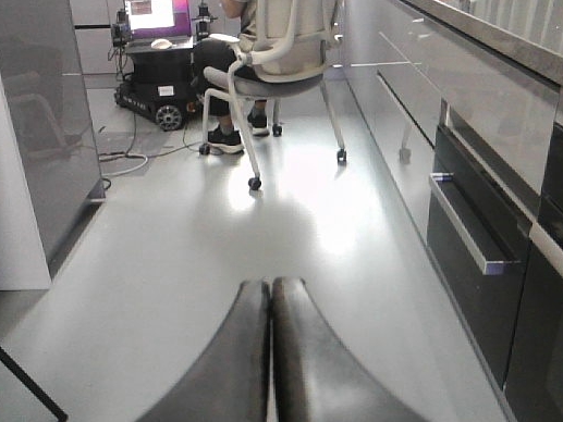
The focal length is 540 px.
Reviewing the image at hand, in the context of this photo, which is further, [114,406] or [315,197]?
[315,197]

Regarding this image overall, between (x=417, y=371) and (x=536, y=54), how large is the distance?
32.90 inches

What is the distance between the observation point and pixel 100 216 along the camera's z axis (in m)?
2.159

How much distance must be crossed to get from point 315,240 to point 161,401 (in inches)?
73.64

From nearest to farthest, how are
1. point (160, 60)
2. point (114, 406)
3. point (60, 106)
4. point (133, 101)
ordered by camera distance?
point (114, 406) < point (60, 106) < point (160, 60) < point (133, 101)

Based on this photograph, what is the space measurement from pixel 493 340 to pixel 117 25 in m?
2.756

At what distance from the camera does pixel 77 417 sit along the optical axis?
1.287 meters

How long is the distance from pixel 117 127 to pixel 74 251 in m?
1.395

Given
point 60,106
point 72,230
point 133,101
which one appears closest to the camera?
point 60,106

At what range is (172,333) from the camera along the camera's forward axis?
5.031 ft

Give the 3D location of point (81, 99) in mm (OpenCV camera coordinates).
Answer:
(-769, -428, 2035)

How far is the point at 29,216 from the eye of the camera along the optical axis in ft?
5.369

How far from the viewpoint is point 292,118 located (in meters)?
3.194

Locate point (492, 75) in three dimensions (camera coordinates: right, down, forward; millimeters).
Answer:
(424, -273, 1081)

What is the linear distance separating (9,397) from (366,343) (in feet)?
2.978

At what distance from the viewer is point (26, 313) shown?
5.359 ft

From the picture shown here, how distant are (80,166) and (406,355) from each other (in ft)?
4.460

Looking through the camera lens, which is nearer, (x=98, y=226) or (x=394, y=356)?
(x=394, y=356)

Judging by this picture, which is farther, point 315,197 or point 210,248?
point 315,197

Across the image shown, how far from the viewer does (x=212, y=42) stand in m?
2.435

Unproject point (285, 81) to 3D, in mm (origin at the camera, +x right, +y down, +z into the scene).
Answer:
(19, -552, 2253)

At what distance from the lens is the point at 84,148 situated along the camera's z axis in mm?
2075

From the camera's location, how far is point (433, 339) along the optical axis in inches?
58.18
